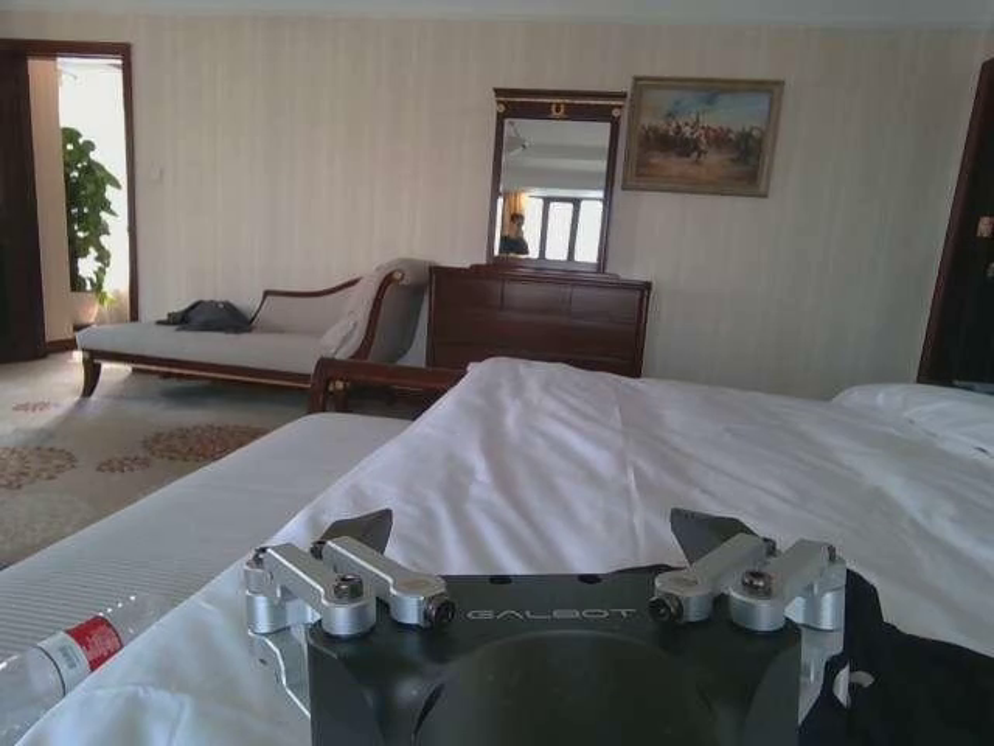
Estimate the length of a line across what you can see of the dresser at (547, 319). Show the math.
Actual size: about 115.3 cm
Opposite edges: (428, 315), (646, 323)
Size in the image = sqrt((646 - 428)^2 + (323 - 315)^2) = 218 px
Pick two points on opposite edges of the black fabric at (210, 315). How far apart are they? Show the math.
Actual size: about 46.9 cm
Opposite edges: (168, 314), (246, 317)
Size in the image = sqrt((246 - 168)^2 + (317 - 314)^2) = 78 px
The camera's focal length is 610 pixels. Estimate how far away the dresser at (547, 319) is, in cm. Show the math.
Distance = focal length * actual size / size in the image = 610 * 115.3 / 218 = 322.6 cm
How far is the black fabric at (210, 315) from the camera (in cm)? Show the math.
Distance = focal length * actual size / size in the image = 610 * 46.9 / 78 = 366.8 cm
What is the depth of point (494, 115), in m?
3.56
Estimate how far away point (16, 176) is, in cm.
403.7
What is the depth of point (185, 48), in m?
3.77
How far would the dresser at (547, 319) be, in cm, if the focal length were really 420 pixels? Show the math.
Distance = focal length * actual size / size in the image = 420 * 115.3 / 218 = 222.1 cm
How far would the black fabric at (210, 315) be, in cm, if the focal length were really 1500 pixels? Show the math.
Distance = focal length * actual size / size in the image = 1500 * 46.9 / 78 = 901.9 cm
